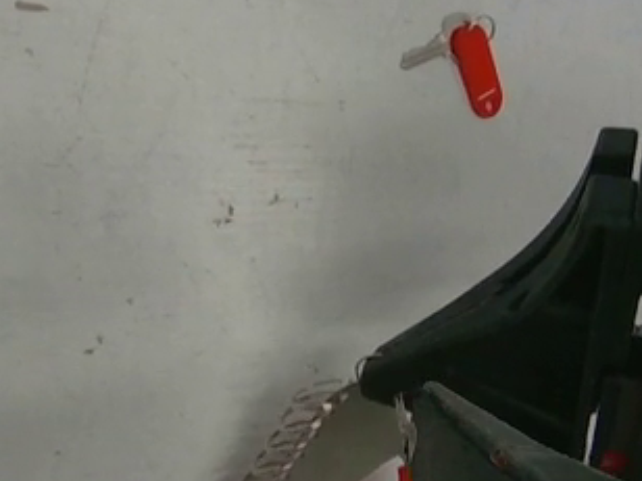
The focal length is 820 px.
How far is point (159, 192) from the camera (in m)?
0.333
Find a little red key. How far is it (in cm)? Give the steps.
Position in the image: (470, 42)
Edges: (465, 24), (487, 117)
Apparent size = √((487 − 465)² + (117 − 24)²) = 96 px
Actual size ≈ 4.8 cm
Depth = focal length × actual size ÷ apparent size = 820 × 4.8 ÷ 96 = 41.0 cm
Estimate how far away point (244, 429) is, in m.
0.354
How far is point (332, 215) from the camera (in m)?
0.375
